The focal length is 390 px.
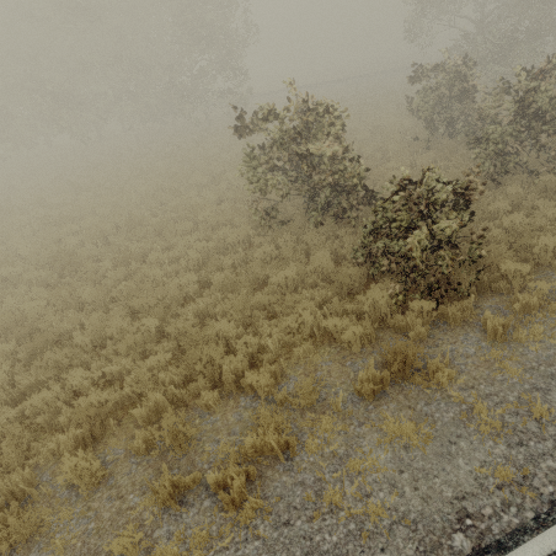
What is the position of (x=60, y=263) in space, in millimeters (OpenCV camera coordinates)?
(-6285, -422, 12003)

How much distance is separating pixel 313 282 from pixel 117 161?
19.8 meters

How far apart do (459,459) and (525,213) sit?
7.82m

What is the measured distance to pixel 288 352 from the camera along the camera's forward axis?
7.31 m

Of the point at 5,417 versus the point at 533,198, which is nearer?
the point at 5,417

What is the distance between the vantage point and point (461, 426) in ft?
16.7

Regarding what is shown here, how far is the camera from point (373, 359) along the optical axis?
19.7 feet

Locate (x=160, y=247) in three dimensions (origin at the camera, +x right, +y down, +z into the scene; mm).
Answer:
(-3428, -900, 11939)

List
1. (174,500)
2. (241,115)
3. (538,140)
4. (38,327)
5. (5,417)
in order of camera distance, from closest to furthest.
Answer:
1. (174,500)
2. (5,417)
3. (38,327)
4. (241,115)
5. (538,140)

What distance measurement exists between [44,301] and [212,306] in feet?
13.6

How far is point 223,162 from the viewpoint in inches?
777

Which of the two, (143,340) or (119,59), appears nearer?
(143,340)

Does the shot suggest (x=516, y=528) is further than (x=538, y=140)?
No

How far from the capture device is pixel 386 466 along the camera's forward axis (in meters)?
4.83

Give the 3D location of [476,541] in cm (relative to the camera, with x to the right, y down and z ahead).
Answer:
(204, 270, 392)

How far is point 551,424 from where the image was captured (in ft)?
15.8

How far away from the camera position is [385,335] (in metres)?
7.04

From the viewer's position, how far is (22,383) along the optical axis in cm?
752

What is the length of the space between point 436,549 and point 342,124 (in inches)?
369

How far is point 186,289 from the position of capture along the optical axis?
9511mm

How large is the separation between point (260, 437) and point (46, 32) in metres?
29.5

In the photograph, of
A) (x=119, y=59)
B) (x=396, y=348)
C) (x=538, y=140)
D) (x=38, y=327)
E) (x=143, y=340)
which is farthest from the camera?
(x=119, y=59)

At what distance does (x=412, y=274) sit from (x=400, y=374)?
2256mm
